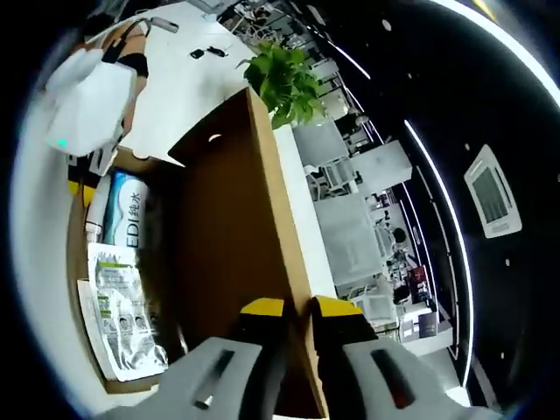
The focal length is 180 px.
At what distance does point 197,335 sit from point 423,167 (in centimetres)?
463.8

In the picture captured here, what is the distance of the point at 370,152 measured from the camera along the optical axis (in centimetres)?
458.1

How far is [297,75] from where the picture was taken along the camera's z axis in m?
0.459

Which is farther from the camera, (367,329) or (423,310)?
(423,310)

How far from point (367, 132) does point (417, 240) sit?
11.175 ft

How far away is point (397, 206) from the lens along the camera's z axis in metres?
4.521

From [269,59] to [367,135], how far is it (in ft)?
17.576

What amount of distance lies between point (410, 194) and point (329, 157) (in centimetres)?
385.0

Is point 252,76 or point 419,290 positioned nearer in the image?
point 252,76

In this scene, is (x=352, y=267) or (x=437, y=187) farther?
(x=437, y=187)

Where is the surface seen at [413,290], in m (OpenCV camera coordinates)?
(2.010, 1.283, 2.412)

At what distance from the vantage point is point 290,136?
3.388 feet

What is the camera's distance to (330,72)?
183.86 inches

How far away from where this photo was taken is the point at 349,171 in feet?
10.046

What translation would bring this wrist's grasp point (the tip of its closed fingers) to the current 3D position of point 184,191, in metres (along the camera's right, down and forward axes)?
(-0.159, -0.085, 0.092)

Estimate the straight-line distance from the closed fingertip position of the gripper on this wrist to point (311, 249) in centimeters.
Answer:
61.3

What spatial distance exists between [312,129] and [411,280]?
9.149ft

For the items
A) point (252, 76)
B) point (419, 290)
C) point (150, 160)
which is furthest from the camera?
point (419, 290)

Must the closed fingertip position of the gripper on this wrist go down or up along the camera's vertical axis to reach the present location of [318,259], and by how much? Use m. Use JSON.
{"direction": "down", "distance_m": 0.140}

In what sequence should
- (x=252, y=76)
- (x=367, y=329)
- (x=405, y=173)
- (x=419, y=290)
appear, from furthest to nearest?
(x=405, y=173) → (x=419, y=290) → (x=252, y=76) → (x=367, y=329)

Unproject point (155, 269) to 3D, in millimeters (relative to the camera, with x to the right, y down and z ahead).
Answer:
(-174, 72, 179)

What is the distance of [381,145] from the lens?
4.446 metres

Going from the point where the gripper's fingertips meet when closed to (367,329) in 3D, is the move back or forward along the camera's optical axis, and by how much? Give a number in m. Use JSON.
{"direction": "back", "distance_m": 0.061}

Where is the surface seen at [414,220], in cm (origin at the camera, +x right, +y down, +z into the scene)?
(324.7, 21.0, 418.6)

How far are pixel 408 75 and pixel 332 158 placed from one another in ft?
8.223

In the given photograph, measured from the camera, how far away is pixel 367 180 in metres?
4.682

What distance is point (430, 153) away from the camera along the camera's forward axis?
9.273 ft
